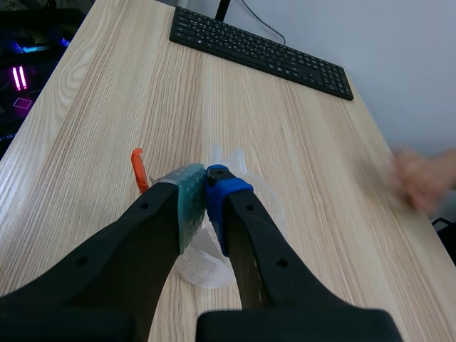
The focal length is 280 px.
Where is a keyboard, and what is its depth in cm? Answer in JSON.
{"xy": [203, 33], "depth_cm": 53.8}
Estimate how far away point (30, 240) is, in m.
0.237
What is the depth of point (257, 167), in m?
0.388
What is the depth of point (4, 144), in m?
0.848
